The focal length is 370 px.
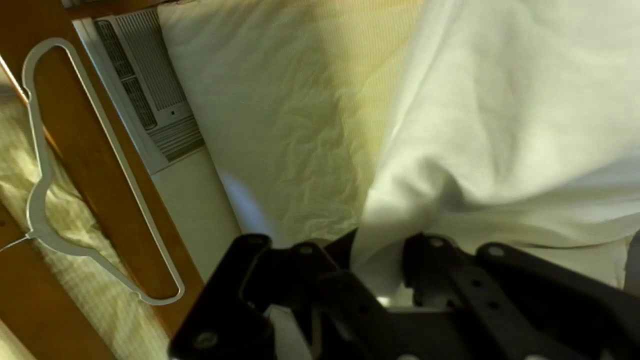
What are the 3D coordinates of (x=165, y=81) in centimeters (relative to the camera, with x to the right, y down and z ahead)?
(-66.6, -42.8, 155.7)

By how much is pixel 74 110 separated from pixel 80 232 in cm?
16.9

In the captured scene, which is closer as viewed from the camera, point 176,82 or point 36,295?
point 36,295

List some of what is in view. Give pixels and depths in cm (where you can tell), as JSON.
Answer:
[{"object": "vented air conditioner", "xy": [150, 85], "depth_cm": 150.9}, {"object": "white clothes hanger", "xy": [36, 210]}]

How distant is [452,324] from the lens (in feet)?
0.300

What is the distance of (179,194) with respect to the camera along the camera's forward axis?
1.686m

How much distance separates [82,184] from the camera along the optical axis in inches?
19.81

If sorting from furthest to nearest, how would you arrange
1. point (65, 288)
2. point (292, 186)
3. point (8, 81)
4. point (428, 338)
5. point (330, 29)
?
point (292, 186) > point (330, 29) > point (65, 288) > point (8, 81) > point (428, 338)

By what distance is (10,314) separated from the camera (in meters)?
0.466

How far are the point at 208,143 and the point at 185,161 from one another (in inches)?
5.21

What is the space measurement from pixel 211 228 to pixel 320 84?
107.3 cm

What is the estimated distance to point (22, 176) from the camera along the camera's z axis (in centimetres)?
46.1

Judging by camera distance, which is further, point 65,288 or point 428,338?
point 65,288

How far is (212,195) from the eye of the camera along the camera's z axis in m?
1.835

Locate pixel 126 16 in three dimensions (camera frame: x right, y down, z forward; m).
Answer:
(-0.761, -0.644, 1.425)

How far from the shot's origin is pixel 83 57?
46.0 cm

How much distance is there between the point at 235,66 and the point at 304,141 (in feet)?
1.197

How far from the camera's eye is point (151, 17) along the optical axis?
58.67 inches
